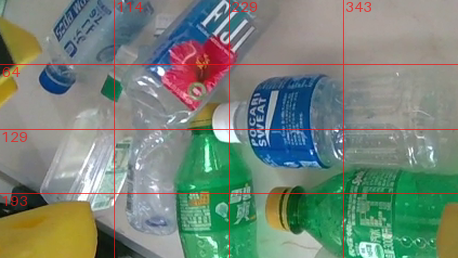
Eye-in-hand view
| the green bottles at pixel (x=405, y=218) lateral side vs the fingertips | right |
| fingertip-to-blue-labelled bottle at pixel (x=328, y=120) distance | 6.5 inches |
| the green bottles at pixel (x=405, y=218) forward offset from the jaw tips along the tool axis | 4.1 inches |
